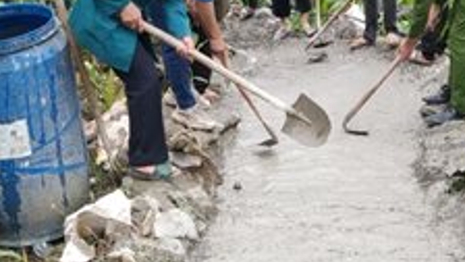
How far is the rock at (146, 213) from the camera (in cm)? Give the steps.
Opposite edges: (146, 194), (146, 237)
Actual size ≈ 18.8 cm
Size in the image = 237 − 194 = 43 px
Focal length ≈ 860 px
Distance from the camera = focal length × actual size / size in the image = 860 × 18.8 / 43 = 376.0 cm
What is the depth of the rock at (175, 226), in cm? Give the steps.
Opposite edges: (152, 227), (198, 227)
Actual size ≈ 20.6 cm
Size in the image = 198 − 152 = 46 px
Distance from the camera = focal length × actual size / size in the image = 860 × 20.6 / 46 = 385.1 cm
